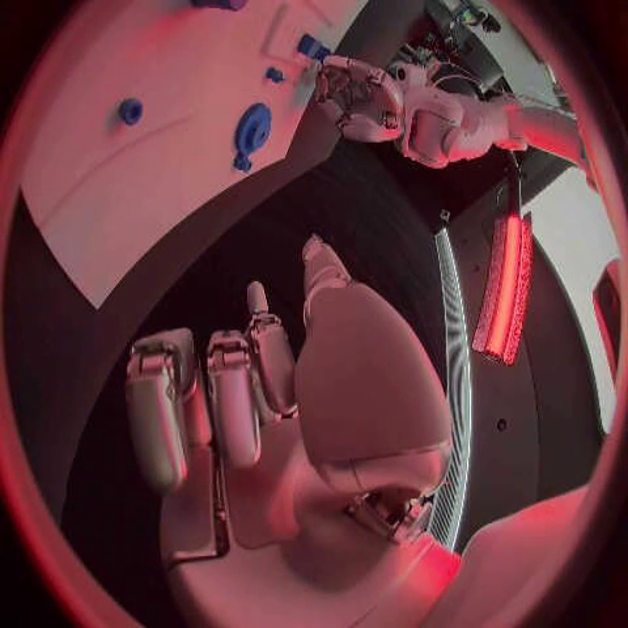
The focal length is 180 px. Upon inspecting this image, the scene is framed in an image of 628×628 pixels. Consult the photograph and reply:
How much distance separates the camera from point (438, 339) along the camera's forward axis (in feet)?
3.975

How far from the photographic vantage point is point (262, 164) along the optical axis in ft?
0.920

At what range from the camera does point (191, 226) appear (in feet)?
0.725

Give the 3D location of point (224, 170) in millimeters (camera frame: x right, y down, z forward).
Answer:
(-119, -161, 200)

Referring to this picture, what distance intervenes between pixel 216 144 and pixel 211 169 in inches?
1.16

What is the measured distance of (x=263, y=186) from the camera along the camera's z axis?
0.363 metres

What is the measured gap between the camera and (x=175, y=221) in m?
0.175

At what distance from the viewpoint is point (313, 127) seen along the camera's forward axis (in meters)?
0.343

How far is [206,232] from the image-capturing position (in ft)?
0.881

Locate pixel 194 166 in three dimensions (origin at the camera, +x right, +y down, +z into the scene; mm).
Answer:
(-129, -132, 147)

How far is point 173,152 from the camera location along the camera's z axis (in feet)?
0.357

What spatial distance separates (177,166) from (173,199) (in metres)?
0.036

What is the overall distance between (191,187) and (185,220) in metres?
0.048

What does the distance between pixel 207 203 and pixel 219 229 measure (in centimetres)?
9.0

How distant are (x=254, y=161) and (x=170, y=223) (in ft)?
0.545

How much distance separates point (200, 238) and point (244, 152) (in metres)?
0.144

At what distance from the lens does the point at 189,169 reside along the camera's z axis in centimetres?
14.3

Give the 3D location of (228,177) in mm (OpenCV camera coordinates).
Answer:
(-122, -165, 220)
